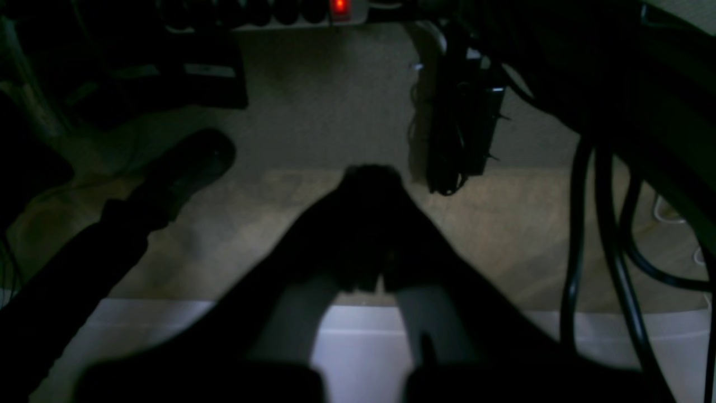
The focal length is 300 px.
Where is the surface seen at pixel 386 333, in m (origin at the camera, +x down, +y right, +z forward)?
(0.477, 0.084, 1.125)

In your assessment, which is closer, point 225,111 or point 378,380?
point 225,111

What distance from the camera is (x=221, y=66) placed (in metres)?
0.567

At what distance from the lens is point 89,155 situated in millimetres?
753

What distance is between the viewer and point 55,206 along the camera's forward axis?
0.874 m

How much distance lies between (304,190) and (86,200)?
63.9 centimetres

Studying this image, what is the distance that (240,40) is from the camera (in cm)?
55.4

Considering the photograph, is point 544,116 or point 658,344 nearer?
point 544,116

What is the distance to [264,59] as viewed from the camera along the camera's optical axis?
57.6 cm

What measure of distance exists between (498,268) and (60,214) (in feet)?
4.440

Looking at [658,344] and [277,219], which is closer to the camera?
[277,219]

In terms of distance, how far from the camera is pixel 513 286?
1034 millimetres

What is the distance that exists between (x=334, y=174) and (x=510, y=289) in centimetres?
74.1

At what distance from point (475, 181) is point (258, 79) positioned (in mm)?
547

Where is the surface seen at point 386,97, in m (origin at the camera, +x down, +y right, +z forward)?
(-0.217, 0.046, 0.618)

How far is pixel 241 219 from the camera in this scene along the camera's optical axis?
2.824 feet

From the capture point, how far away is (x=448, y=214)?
2.724 feet
